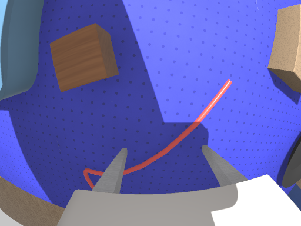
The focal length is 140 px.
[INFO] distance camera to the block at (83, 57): 84mm
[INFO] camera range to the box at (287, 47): 90mm
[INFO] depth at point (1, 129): 146mm
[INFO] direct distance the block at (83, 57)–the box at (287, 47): 195mm
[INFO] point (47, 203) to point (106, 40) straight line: 2382mm
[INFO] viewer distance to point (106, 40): 100mm
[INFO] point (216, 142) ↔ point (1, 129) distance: 332mm
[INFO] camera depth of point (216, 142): 153mm
